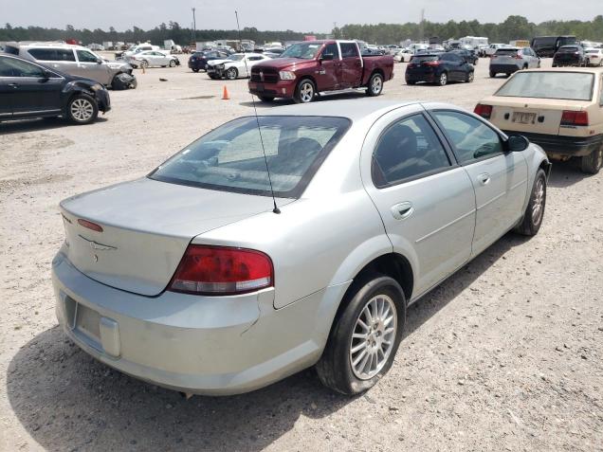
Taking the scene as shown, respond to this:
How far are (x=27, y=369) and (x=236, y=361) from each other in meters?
1.72

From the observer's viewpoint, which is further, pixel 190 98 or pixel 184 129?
pixel 190 98

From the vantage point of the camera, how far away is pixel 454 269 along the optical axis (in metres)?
3.66

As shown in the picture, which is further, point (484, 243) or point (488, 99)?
point (488, 99)

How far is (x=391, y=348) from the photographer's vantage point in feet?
9.84

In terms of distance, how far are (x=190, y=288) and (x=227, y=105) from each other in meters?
14.4

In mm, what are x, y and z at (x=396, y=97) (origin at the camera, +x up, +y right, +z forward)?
(4699, 3471, 17842)

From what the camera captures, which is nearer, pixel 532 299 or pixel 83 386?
pixel 83 386

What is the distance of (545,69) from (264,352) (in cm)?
762

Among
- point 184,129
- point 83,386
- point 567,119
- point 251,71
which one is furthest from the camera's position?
point 251,71

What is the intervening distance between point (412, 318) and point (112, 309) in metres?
2.24

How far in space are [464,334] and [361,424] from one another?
4.00 feet

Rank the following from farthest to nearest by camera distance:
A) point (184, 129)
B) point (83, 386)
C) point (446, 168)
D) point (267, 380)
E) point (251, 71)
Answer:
point (251, 71), point (184, 129), point (446, 168), point (83, 386), point (267, 380)

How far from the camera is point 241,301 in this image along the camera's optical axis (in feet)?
7.03

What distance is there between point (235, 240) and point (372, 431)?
127 centimetres

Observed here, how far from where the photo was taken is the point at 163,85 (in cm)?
2385

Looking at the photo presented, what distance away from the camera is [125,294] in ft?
7.60

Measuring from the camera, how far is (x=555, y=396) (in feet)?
9.16

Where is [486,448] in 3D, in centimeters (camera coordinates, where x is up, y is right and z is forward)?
(-111, 92, 243)

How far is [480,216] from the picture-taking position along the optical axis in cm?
379

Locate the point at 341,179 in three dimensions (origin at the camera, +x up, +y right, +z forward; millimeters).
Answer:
(254, 220, 2678)

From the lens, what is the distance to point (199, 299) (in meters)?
2.15

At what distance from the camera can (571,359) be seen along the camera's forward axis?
313 centimetres
